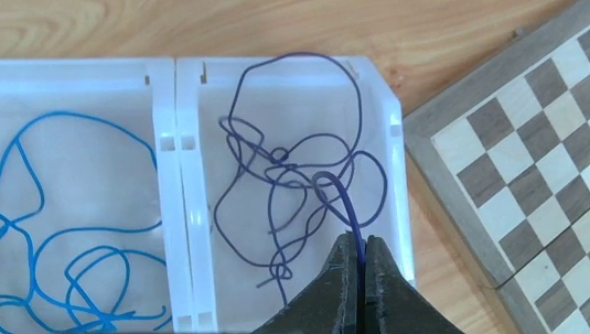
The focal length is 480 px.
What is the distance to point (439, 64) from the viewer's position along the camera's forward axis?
362 mm

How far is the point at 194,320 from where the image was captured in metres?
0.245

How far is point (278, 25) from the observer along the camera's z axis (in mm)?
343

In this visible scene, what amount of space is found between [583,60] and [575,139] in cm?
6.6

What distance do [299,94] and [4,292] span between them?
0.686 ft

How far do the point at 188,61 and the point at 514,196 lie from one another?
0.245 meters

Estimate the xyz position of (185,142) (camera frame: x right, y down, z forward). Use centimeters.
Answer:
(-5.3, -1.2, 25.0)

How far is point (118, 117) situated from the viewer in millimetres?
316

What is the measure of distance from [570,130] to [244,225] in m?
0.260

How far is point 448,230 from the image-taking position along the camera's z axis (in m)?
0.342

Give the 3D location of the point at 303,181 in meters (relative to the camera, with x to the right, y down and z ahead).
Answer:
(0.007, 0.010, 0.335)

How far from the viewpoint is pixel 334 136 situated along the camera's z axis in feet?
1.101

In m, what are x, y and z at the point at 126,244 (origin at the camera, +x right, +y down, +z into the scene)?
(-0.104, 0.049, 0.314)

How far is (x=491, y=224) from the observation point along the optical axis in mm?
333

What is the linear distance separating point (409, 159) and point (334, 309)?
0.895 feet

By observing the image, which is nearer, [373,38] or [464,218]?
[464,218]

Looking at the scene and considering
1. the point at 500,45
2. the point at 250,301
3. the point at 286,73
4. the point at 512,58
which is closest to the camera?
the point at 286,73

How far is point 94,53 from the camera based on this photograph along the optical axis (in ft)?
1.058

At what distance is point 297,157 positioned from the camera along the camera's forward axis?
0.335 metres

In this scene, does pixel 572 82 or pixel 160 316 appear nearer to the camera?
pixel 160 316

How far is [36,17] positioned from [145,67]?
0.282ft

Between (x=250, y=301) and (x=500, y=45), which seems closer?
(x=250, y=301)

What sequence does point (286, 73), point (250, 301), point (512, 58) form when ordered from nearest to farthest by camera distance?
point (286, 73)
point (250, 301)
point (512, 58)
